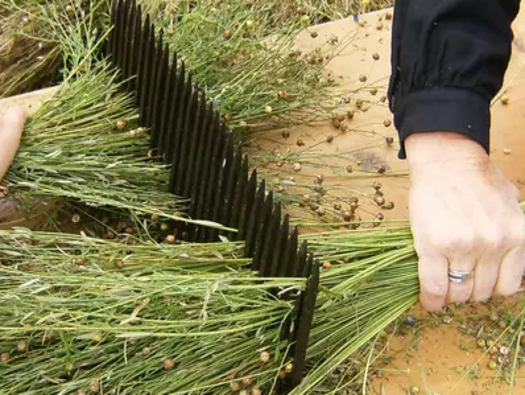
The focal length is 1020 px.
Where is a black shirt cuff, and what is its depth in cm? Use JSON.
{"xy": [443, 114], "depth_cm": 73.3}
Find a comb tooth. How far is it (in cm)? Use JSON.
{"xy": [207, 165], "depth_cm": 82.3}
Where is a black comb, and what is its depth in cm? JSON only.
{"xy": [211, 165], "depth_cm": 81.7}
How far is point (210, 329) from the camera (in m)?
0.74
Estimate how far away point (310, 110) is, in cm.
98.8
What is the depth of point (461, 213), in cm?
71.5
